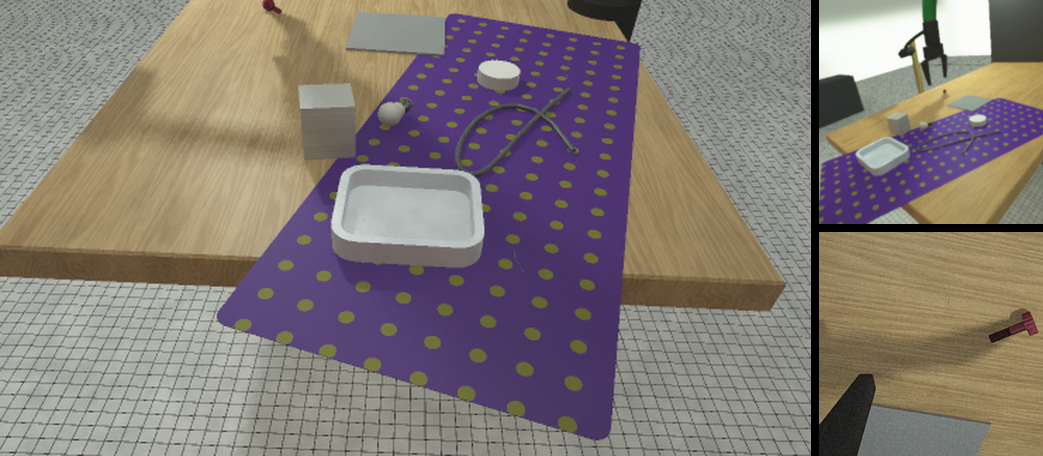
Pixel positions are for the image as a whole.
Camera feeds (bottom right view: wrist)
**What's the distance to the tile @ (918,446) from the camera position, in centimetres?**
27.7 centimetres

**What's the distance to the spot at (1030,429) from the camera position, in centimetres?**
25.7 centimetres

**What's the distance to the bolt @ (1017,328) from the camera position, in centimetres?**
18.3 centimetres

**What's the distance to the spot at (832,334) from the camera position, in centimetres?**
20.9 centimetres

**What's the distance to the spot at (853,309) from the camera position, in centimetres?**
19.5 centimetres

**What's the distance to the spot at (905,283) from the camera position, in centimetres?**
18.1 centimetres

